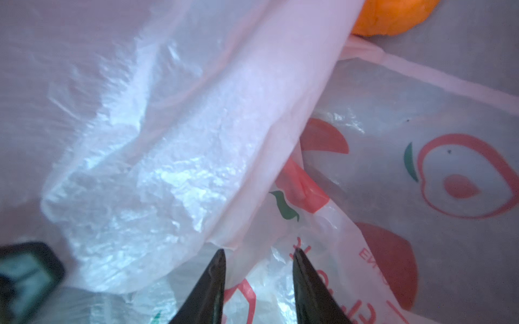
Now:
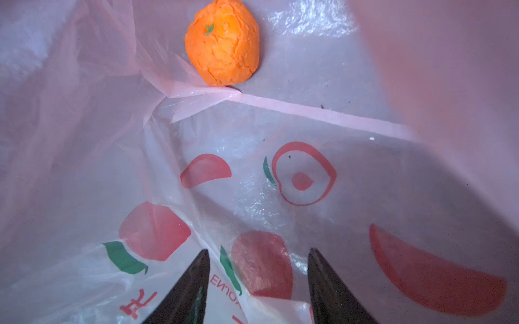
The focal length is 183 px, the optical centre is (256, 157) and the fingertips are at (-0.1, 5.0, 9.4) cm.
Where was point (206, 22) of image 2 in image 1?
out of view
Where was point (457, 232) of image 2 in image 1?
out of view
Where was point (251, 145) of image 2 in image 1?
[387, 123]
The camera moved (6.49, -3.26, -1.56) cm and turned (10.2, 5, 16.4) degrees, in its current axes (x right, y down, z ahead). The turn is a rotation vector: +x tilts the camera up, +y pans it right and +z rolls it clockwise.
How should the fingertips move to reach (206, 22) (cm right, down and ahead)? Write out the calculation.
Same point in image 1: out of view, so can't triangulate
Depth ≈ 15.2 cm
Right of the camera ≈ -4.1 cm
Down from the camera ≈ -10.5 cm
Offset = (right, down, depth) - fingertips = (-4.1, -10.5, 15.2) - (-0.1, 5.0, 9.4) = (-4.0, -15.5, 5.8) cm
Between the fingers? no
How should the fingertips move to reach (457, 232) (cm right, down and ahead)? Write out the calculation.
Same point in image 1: out of view, so can't triangulate
Depth ≈ 10.4 cm
Right of the camera ≈ 11.5 cm
Down from the camera ≈ 4.0 cm
Offset = (right, down, depth) - fingertips = (11.5, 4.0, 10.4) - (-0.1, 5.0, 9.4) = (11.6, -1.0, 1.0) cm
Between the fingers? no
